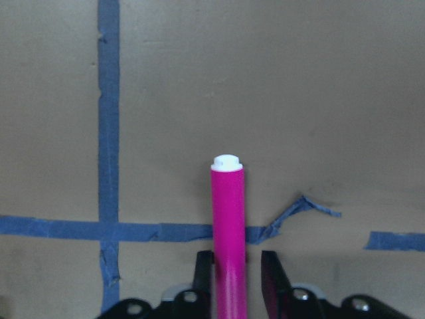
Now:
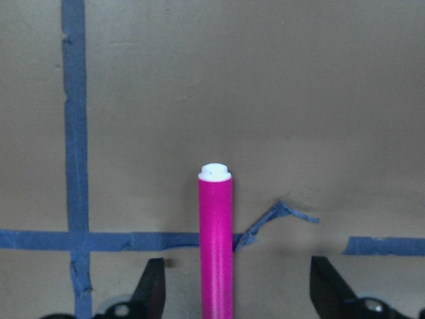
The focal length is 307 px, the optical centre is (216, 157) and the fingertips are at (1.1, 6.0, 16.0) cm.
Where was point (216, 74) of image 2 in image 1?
[243, 71]
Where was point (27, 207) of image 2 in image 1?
[61, 197]
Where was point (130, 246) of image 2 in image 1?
[157, 237]
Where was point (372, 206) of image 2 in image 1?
[393, 202]
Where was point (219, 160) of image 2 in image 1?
[242, 154]
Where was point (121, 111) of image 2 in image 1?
[151, 107]
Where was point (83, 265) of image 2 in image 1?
[112, 254]
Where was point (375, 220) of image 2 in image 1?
[397, 215]
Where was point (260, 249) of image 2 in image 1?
[283, 242]
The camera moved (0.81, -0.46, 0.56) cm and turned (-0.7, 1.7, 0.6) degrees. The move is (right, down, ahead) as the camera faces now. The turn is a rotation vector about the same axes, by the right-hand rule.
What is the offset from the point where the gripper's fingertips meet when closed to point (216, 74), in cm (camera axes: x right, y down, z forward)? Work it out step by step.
In image 1: (243, 71)
Lens distortion: small
With the camera's turn undone = (243, 71) rotated by (0.7, -1.7, -0.6) degrees = (233, 67)
Parallax in x = 233 - 216 = 17 px
Pixels from centre = 233 - 216 = 17 px
Depth = (focal length * move right - pixels from centre * move ahead) / parallax = (307 * 0.81 - 17 * 0.56) / 17 = (248.67 - 9.52) / 17 = 239.15 / 17 = 14.1 cm
Right of the camera = (x - centre x) * depth / focal length = (216 - 216) * 14.1 / 307 = 0.0 cm
Down from the camera = (y - centre y) * depth / focal length = (74 - 157) * 14.1 / 307 = -3.8 cm
From the fingertips = (right, down, depth) - fingertips = (0.0, -3.8, 14.1) - (1.1, 6.0, 16.0) = (-1.1, -9.8, -1.9) cm
Between the fingers? no
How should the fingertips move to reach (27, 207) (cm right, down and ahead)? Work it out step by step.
In image 1: (61, 197)
Lens distortion: small
With the camera's turn undone = (61, 197) rotated by (0.7, -1.7, -0.6) degrees = (50, 195)
Parallax in x = 50 - 27 = 23 px
Pixels from centre = 50 - 216 = -166 px
Depth = (focal length * move right - pixels from centre * move ahead) / parallax = (307 * 0.81 - (-166) * 0.56) / 23 = (248.67 - (-92.96)) / 23 = 341.63 / 23 = 14.9 cm
Right of the camera = (x - centre x) * depth / focal length = (27 - 216) * 14.9 / 307 = -9.2 cm
Down from the camera = (y - centre y) * depth / focal length = (207 - 157) * 14.9 / 307 = 2.4 cm
From the fingertips = (right, down, depth) - fingertips = (-9.2, 2.4, 14.9) - (1.1, 6.0, 16.0) = (-10.3, -3.6, -1.1) cm
Between the fingers? no
